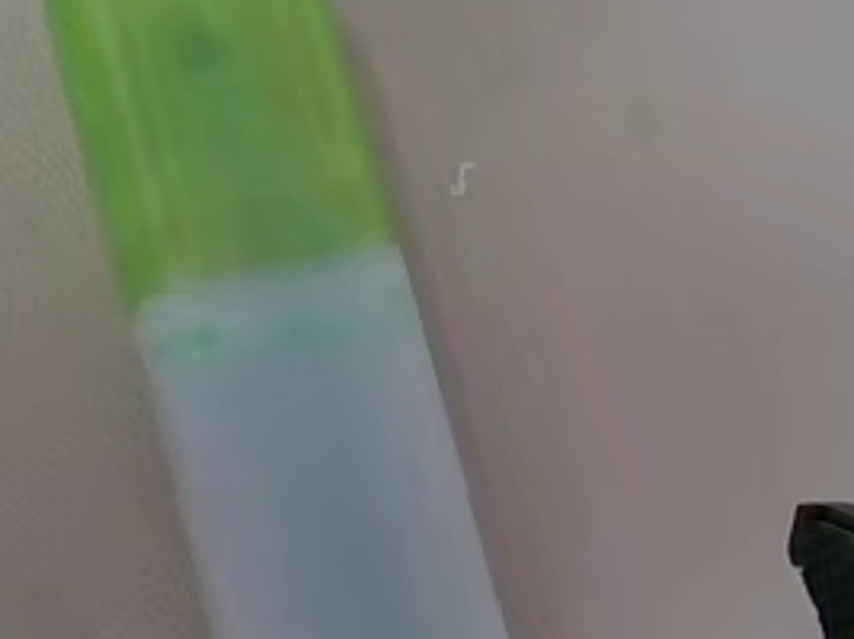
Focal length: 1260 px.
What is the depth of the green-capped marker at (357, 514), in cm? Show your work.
Physical size ≈ 2.7 cm
Edges: (197, 558), (463, 486)
Size in pixels = √((463 - 197)² + (558 - 486)²) = 276 px
Depth = focal length × physical size / size in pixels = 1260 × 2.7 / 276 = 12.3 cm
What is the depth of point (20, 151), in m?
0.13
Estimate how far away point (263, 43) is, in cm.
12.2
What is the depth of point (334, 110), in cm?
12.4
